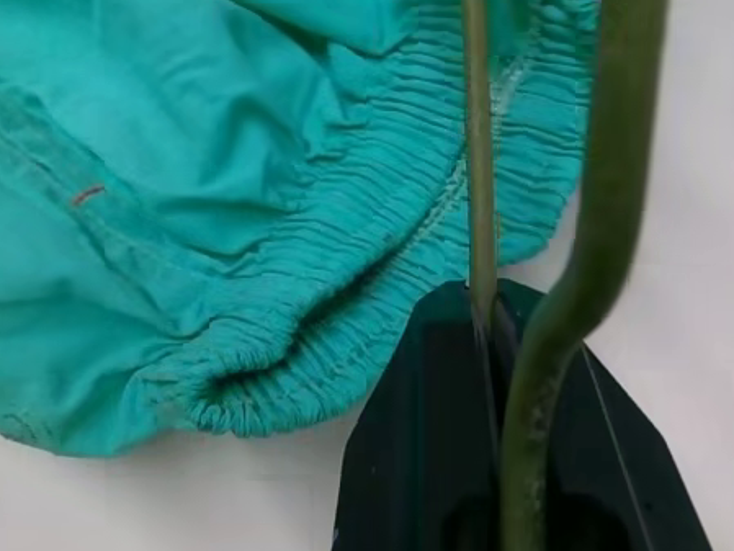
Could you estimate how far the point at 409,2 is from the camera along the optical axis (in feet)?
0.384

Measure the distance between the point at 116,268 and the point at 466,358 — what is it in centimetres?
6.9

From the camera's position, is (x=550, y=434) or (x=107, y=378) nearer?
(x=550, y=434)

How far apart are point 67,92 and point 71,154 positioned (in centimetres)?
1.4

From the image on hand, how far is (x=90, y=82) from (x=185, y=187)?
0.031m

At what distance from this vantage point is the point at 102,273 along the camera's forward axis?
0.112m

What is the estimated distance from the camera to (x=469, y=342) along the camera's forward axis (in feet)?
0.241

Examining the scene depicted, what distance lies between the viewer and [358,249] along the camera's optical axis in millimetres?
112

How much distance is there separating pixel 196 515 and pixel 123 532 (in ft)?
0.045

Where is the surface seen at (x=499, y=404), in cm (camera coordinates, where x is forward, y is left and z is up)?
(6.8, -1.4, -1.4)

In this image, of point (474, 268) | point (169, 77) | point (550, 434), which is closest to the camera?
point (550, 434)

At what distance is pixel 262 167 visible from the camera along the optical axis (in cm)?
11.7

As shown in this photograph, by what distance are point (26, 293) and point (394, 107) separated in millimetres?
71

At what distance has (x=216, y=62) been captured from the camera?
0.121m

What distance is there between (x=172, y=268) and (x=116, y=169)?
2.1cm

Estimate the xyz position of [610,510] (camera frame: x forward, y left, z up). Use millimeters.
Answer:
(57, -22, -21)

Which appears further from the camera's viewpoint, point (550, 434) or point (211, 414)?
point (211, 414)

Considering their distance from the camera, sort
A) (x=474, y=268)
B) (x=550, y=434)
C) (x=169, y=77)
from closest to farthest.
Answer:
(x=550, y=434) < (x=474, y=268) < (x=169, y=77)

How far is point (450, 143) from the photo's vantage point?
0.115 meters

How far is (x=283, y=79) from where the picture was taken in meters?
0.122

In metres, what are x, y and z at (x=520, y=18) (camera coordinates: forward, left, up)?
(0.113, -0.028, 0.046)

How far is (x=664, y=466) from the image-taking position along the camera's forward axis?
0.061 m

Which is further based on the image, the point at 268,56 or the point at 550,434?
the point at 268,56
